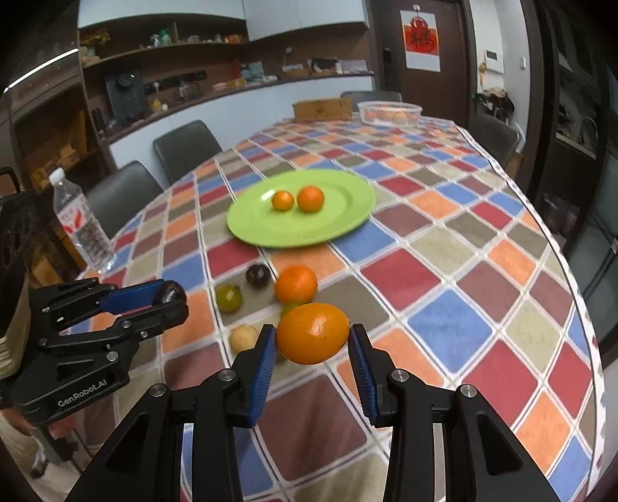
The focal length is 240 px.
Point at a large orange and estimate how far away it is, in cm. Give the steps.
Location: (297, 283)
Edges: (275, 285), (317, 283)
Size in pixels = sqrt((317 - 275)**2 + (285 - 283)**2) = 42 px
Physical size ~ 3.8 cm
Depth = focal length * physical size / size in pixels = 240 * 3.8 / 42 = 21.7 cm
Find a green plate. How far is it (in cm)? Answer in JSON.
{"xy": [254, 220], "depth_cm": 33.3}
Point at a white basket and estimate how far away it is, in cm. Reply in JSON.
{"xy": [391, 114], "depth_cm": 69.8}
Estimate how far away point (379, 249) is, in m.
0.267
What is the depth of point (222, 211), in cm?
39.1
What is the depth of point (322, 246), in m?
0.283
